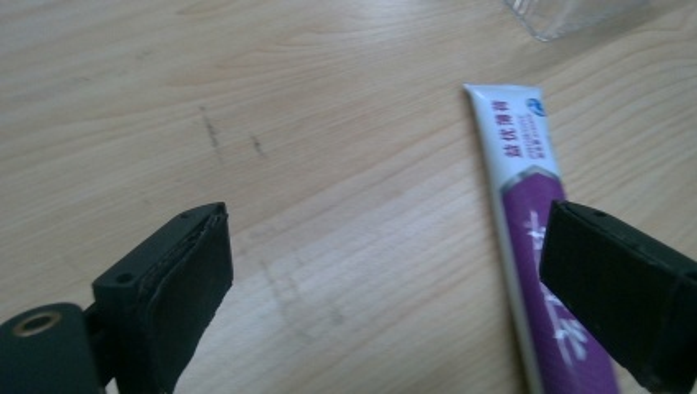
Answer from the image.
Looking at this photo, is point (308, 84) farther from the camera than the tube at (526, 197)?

yes

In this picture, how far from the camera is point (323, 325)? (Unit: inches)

6.2

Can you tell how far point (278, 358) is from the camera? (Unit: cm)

15.3

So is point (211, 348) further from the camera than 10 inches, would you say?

no

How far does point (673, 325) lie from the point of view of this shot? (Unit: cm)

6.2

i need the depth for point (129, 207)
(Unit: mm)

179

